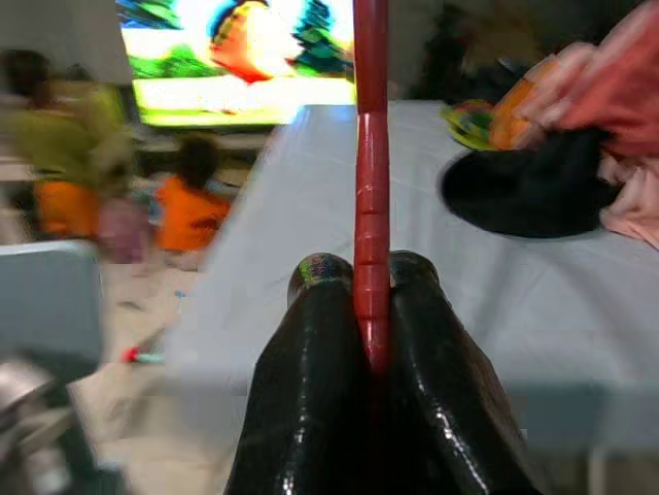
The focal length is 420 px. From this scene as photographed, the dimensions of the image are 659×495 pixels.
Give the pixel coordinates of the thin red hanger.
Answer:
(370, 186)

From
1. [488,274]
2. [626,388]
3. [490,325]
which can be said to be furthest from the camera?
[488,274]

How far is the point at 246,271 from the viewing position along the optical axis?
0.243 metres

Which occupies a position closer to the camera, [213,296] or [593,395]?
[593,395]

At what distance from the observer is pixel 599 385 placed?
168mm

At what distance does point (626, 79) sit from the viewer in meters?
0.313

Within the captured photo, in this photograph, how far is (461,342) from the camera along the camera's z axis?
6.3cm

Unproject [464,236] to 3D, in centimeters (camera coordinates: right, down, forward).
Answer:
(8.9, -0.6, 28.1)

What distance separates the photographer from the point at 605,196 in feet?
1.032

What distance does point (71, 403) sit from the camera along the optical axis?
1.817 ft

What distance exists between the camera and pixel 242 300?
218 mm

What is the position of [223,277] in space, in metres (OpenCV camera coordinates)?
(-0.061, 0.018, 0.237)

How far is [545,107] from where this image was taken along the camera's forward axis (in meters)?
0.390

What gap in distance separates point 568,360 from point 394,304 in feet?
0.480

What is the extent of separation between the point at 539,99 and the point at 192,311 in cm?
37.0

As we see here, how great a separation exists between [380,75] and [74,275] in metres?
0.508

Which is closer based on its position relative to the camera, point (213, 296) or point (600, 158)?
point (213, 296)

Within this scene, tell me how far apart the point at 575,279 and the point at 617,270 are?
32mm
